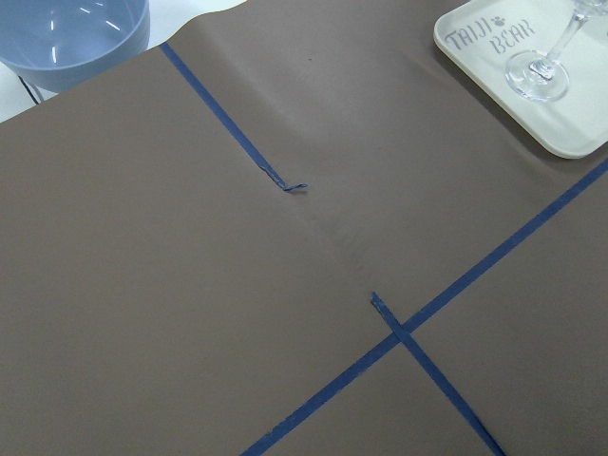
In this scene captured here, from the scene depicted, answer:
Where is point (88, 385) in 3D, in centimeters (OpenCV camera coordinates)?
(-17.4, 12.5, 35.5)

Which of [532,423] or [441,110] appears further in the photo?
[441,110]

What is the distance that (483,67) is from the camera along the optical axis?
0.492m

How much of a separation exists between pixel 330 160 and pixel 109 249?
22.4 cm

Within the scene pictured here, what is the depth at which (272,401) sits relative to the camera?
1.160ft

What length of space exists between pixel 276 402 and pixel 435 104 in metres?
0.339

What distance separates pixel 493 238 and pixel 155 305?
31.2cm

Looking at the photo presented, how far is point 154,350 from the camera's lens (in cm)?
36.7

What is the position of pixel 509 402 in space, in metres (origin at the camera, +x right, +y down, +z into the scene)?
(0.166, 0.139, 0.357)

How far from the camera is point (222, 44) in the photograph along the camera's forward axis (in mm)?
499

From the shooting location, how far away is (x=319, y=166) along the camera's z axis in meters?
0.439

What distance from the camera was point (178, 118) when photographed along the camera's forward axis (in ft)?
1.504

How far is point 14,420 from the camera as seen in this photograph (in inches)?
13.53

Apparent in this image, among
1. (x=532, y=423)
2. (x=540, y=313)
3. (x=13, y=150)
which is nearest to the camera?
(x=532, y=423)

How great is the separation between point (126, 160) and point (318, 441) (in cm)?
31.3

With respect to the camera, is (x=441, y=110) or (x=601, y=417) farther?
(x=441, y=110)

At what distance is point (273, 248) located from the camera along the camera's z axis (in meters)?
0.404

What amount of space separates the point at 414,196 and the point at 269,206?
14.1cm

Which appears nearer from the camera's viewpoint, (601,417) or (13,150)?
(601,417)

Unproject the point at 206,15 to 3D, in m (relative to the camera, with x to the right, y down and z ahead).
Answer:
(-0.114, -0.251, 0.515)

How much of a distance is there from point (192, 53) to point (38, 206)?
229 mm

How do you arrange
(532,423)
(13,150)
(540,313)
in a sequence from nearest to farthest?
(532,423), (540,313), (13,150)

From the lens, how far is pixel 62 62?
0.548 meters
